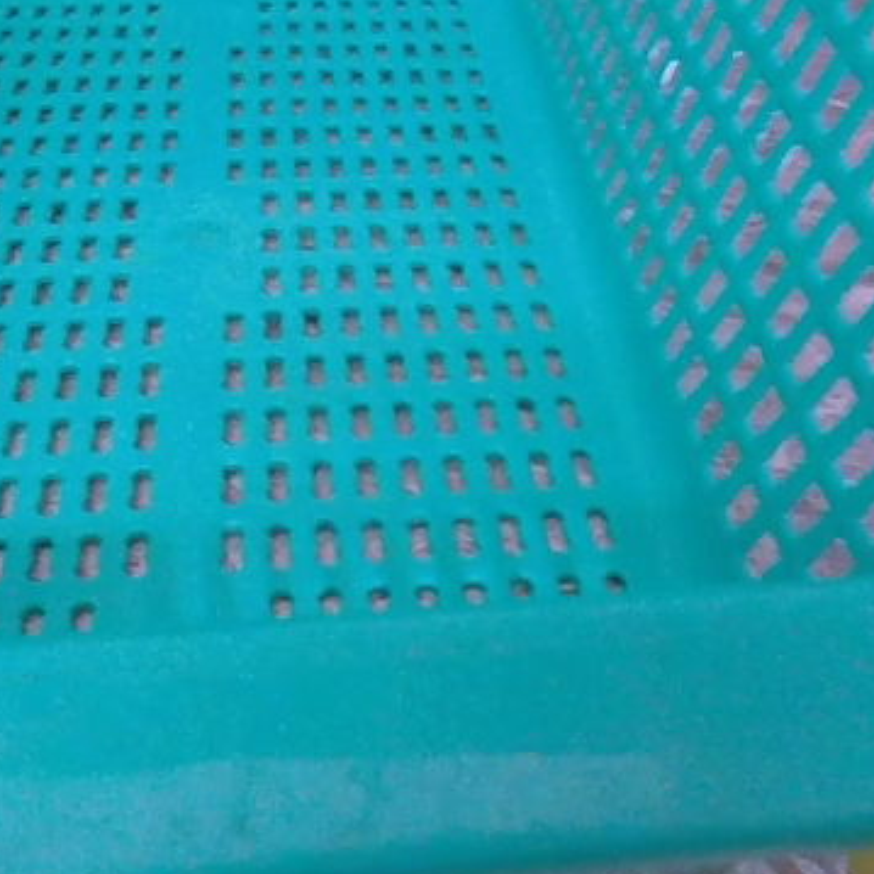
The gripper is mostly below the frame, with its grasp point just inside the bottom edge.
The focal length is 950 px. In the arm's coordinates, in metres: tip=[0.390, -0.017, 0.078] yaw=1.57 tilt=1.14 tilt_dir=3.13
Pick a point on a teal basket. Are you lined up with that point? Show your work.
Teal basket: pixel (261, 395)
Spot straight below the gripper: (386, 840)
Gap right in the picture ≈ -0.024 m
Gap up in the picture ≈ 0.114 m
Picture right, in the arm's axes = (cos(yaw), sin(yaw)) = (cos(1.57), sin(1.57)) = (0.001, 1.000)
Picture up, in the arm's axes = (-sin(yaw), cos(yaw)) = (-1.000, 0.001)
Move = gap right * picture right + gap up * picture up = -0.024 * (0.001, 1.000) + 0.114 * (-1.000, 0.001) = (-0.114, -0.024) m
Goal = tip + move = (0.390, -0.017) + (-0.114, -0.024) = (0.276, -0.041) m
Length of the move = sqrt((-0.114)^2 + (-0.024)^2) = 0.116 m
Lined up (within 0.02 m)? 0.116 >= 0.02, so no
